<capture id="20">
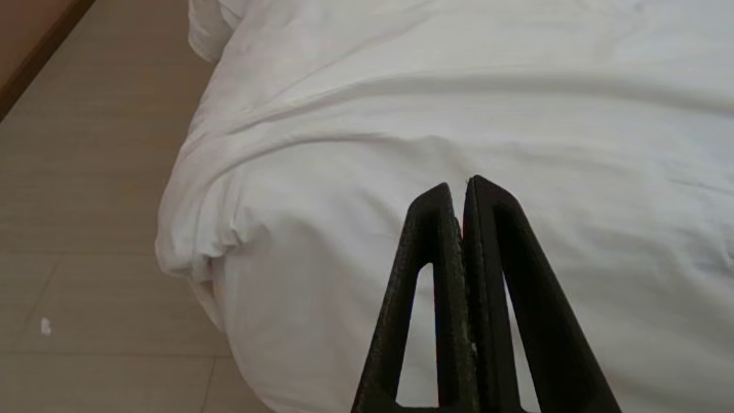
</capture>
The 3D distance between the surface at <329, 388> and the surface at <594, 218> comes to 21 cm.
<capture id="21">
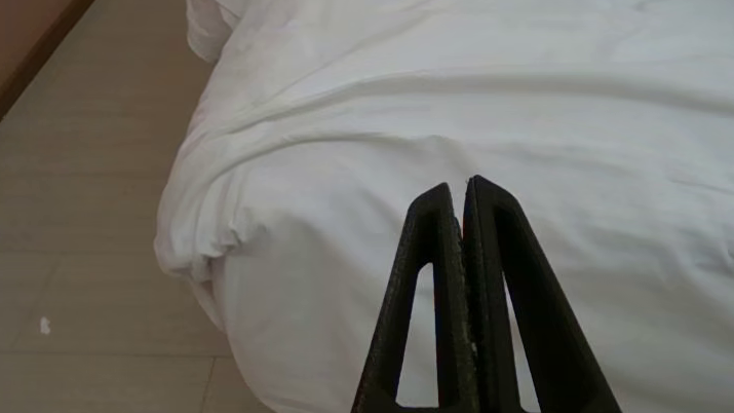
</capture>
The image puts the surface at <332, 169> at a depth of 38 cm.
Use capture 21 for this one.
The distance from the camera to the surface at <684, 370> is 39 cm.
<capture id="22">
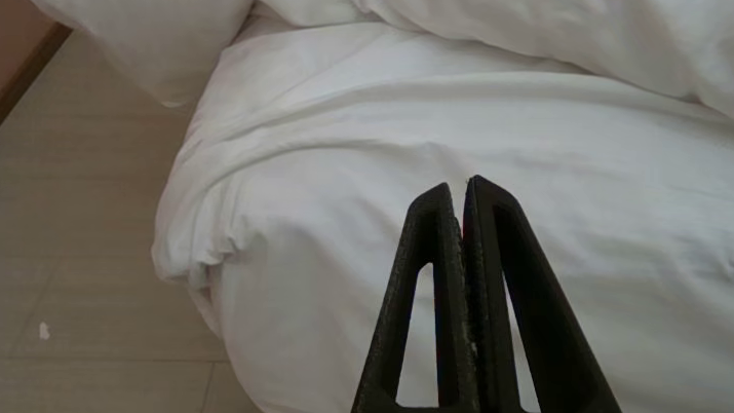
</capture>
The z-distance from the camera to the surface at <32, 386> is 96 cm.
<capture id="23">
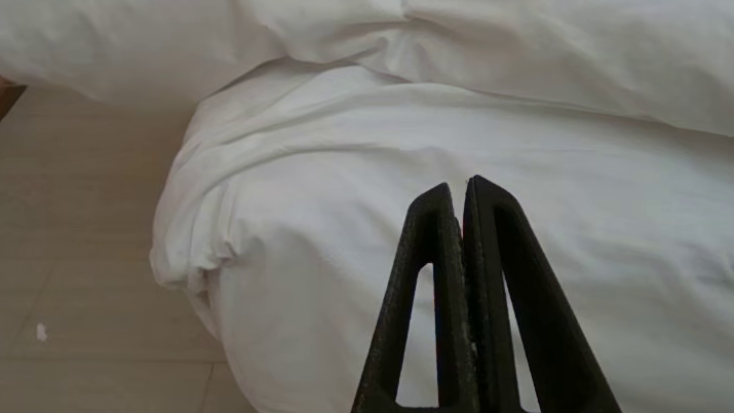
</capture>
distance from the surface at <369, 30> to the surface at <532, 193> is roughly 13 cm
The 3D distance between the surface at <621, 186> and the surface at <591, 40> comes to 8 cm.
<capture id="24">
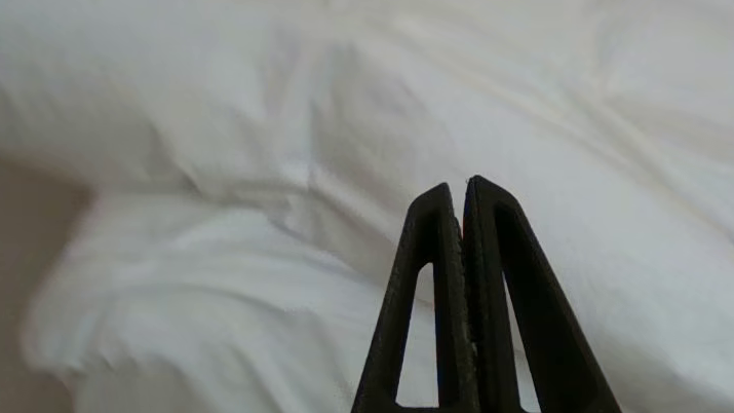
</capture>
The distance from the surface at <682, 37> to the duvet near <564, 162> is 51 cm.
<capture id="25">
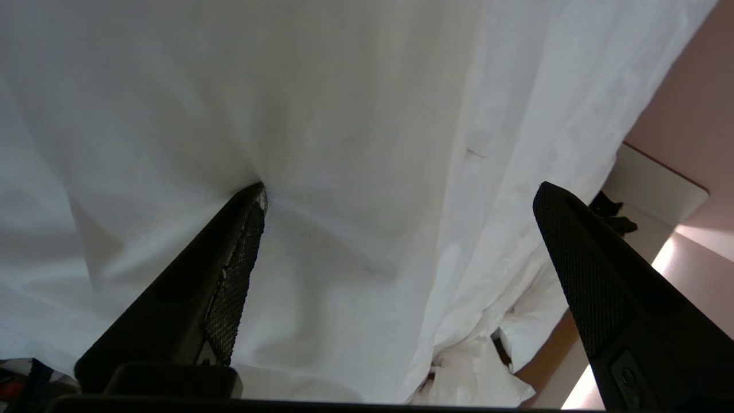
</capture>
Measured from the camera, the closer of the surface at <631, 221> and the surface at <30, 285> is the surface at <30, 285>.
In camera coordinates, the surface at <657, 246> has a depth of 131 cm.
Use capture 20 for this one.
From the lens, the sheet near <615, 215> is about 37 cm away.
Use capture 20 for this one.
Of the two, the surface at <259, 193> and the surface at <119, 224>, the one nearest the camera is the surface at <259, 193>.
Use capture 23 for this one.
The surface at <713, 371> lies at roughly 38 cm from the camera.
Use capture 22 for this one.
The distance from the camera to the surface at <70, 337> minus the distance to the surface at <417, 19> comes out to 58 cm.
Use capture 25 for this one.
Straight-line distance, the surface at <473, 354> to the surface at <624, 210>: 77 cm.
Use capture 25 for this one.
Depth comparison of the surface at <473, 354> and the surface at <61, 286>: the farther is the surface at <473, 354>.
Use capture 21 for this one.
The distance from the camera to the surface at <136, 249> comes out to 111 cm.
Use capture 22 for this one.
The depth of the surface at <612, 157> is 37 cm.
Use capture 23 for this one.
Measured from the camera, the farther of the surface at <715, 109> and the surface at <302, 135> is the surface at <302, 135>.
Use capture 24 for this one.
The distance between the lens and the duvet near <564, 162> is 40 cm.
